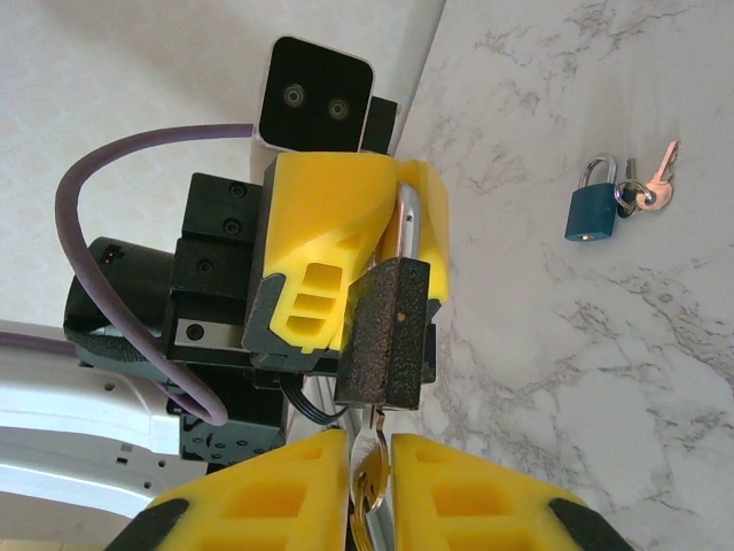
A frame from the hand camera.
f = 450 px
### From the camera's own point of view, is the padlock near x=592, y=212 toward its right or left?
right

### From the middle of the image, which direction, left or right, should a sideways sweep go so that it meets the key near x=661, y=186 on its way to the border?
right

### A vertical line starts at the photo's centre and slides sideways. To reach a side edge without ever crossing the padlock, which way should it slide, right or left?
left

